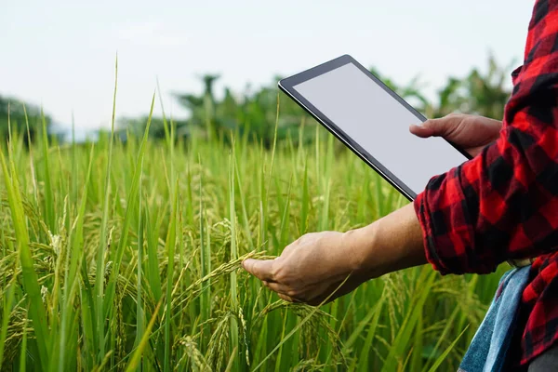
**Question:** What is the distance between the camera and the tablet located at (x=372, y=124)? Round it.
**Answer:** It's roughly 108 cm from the lens.

